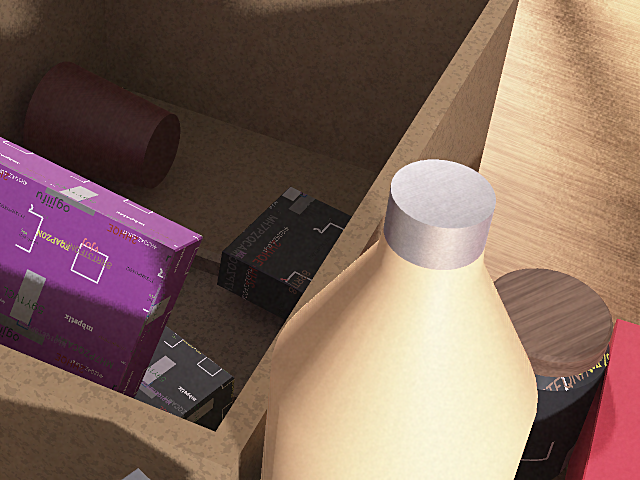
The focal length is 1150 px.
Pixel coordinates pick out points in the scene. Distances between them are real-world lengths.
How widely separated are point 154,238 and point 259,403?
0.328 feet

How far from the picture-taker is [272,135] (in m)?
0.838

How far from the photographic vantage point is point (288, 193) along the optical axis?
729 millimetres

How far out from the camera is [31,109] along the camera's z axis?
0.742m

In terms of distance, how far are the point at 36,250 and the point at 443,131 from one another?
223mm

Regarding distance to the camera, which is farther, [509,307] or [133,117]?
[133,117]

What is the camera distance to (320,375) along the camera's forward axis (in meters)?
0.351

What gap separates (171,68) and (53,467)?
16.79 inches

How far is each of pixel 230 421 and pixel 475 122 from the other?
0.332 metres

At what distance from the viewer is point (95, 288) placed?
510mm

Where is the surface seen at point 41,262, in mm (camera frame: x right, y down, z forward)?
(-124, 10, 514)

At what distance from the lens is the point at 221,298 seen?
0.711 metres

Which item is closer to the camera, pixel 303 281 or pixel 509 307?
pixel 509 307

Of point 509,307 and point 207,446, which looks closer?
point 207,446

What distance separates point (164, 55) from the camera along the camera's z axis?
833 mm

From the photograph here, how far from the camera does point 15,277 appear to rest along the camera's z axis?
0.517m

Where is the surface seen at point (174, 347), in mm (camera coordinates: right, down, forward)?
(-74, 54, 583)

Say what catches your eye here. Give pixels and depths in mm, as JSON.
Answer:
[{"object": "cup", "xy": [99, 128], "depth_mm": 737}]
